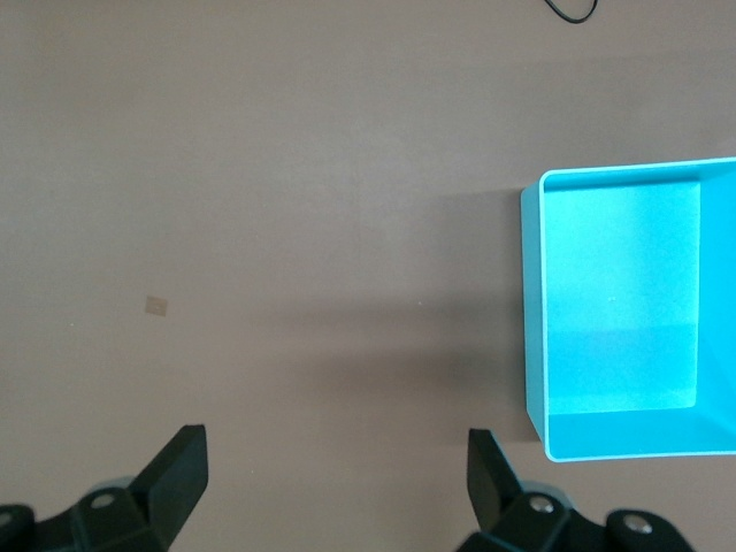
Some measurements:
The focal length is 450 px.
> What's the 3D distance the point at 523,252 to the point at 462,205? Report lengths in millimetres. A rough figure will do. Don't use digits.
ninety-seven millimetres
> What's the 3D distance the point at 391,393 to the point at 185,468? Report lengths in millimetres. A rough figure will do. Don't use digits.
four hundred eighty millimetres
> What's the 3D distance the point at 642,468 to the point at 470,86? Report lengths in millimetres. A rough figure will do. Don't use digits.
five hundred fifty millimetres
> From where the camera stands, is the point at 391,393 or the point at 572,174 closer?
the point at 572,174
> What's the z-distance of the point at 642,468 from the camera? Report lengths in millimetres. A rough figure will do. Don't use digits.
five hundred ninety-two millimetres
